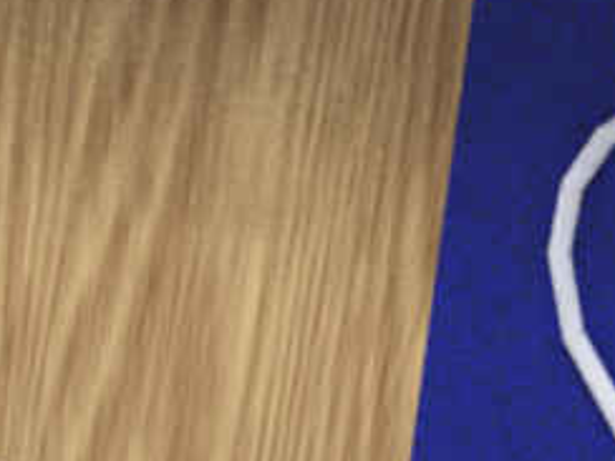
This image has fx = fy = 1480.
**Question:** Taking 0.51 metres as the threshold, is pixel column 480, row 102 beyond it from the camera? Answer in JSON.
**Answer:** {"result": false}

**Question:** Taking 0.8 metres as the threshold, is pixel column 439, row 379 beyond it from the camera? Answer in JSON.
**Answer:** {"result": false}

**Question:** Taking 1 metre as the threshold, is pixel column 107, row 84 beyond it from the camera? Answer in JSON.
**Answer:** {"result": false}

